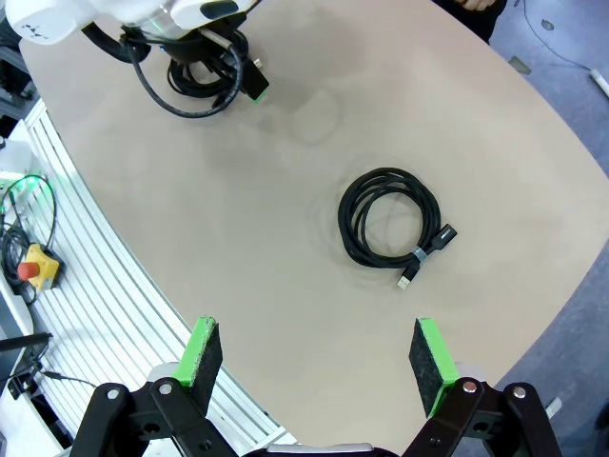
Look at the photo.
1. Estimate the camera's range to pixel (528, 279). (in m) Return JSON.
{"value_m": 0.39}
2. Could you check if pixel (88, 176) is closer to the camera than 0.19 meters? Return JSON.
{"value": false}
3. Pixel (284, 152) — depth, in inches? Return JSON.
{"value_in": 17}
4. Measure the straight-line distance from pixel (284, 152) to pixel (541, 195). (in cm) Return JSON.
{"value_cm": 36}
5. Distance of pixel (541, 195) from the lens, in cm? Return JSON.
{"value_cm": 39}
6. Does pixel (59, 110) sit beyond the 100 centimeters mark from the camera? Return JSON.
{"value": false}
